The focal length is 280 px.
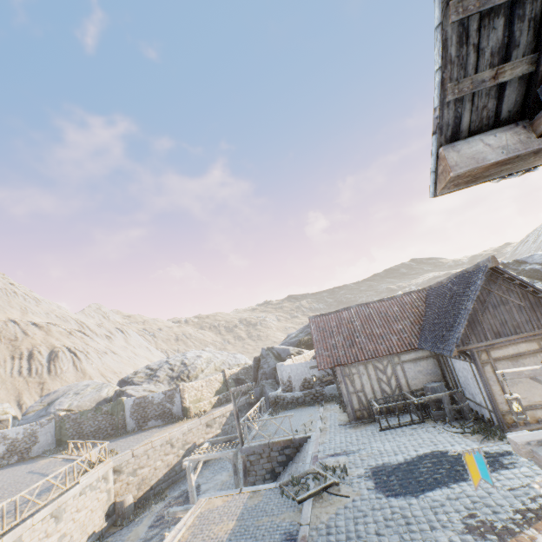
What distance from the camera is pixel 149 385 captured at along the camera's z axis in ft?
108

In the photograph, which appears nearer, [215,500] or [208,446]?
[215,500]

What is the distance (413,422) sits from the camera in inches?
497

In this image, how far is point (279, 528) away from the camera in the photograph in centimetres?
795

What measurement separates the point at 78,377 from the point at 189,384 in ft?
121

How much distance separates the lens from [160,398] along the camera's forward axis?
27.5 metres

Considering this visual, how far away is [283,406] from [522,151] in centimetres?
2265

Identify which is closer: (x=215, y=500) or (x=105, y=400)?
(x=215, y=500)

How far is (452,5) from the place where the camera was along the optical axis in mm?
1664

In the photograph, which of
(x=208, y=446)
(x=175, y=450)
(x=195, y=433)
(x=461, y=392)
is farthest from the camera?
(x=195, y=433)

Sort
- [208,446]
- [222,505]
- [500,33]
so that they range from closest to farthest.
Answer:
1. [500,33]
2. [222,505]
3. [208,446]

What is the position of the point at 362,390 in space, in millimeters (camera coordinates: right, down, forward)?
(4906, 6395, 14933)

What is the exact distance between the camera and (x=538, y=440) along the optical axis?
3725mm

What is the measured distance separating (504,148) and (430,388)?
14.5 metres

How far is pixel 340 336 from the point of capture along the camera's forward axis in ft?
55.3

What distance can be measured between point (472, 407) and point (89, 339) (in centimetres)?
7853

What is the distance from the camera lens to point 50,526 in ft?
44.5

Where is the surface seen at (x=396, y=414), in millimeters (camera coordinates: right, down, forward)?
(6264, 7175, 13932)

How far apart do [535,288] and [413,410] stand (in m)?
7.37

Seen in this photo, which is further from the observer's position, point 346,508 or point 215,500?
point 215,500

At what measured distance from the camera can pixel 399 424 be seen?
12696mm

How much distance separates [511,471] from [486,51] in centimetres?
1081

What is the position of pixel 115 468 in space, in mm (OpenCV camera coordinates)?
(-10401, 13190, 18669)
